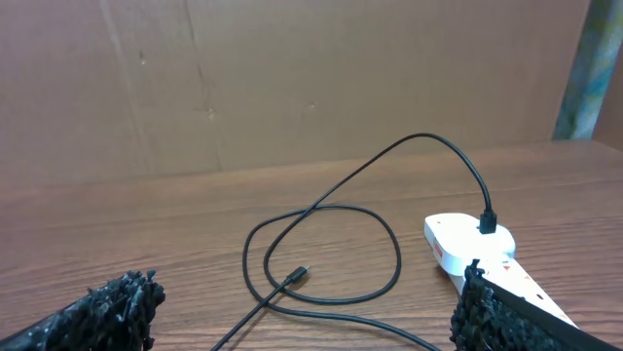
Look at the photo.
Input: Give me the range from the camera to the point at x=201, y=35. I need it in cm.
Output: Around 54cm
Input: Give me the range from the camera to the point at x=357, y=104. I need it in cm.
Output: Around 60cm
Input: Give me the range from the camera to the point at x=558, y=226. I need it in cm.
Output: Around 39cm
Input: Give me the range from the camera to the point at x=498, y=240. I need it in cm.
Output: Around 29cm
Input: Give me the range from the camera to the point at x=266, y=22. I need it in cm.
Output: Around 54cm
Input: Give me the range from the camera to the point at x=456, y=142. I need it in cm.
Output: Around 64cm
